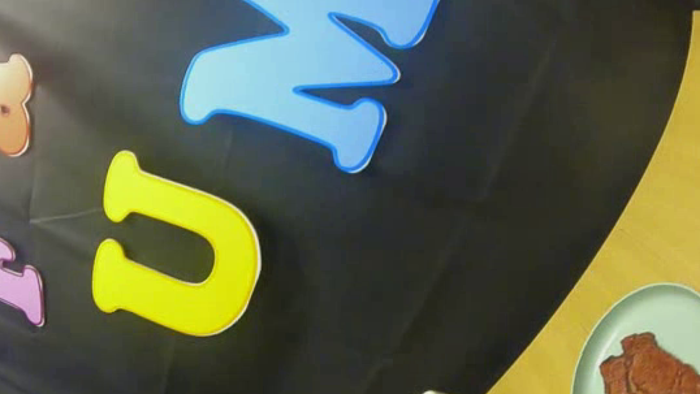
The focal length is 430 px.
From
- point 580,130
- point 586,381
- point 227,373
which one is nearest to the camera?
point 586,381

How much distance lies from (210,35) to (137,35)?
12.1cm

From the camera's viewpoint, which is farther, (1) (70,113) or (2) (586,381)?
(1) (70,113)

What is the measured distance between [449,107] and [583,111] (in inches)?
7.57

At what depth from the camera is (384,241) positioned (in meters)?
0.581

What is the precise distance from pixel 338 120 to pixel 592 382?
481 millimetres

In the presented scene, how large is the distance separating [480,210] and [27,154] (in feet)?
2.471

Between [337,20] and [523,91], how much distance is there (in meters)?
0.258

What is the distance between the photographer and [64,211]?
24.00 inches

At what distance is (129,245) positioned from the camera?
2.010 ft

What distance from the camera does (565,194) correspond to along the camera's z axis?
1.772ft

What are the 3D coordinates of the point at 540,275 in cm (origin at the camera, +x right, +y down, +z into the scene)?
(28.6, 11.2, 57.0)

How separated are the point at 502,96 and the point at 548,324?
0.373m

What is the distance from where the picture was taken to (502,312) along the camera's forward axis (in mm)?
586

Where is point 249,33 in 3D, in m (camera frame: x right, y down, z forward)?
(-0.124, -0.267, 0.534)

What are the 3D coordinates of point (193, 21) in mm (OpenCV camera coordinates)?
(-204, -306, 534)

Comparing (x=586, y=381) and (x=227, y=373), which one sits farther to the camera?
(x=227, y=373)

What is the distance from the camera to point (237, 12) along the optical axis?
1.731 ft

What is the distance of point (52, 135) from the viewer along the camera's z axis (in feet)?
1.920

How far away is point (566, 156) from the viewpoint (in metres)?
0.527

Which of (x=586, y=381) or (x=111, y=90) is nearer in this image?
(x=586, y=381)

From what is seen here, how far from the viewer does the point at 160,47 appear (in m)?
0.545

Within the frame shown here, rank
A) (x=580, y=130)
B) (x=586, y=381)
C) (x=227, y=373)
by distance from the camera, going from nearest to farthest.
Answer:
(x=586, y=381) < (x=580, y=130) < (x=227, y=373)
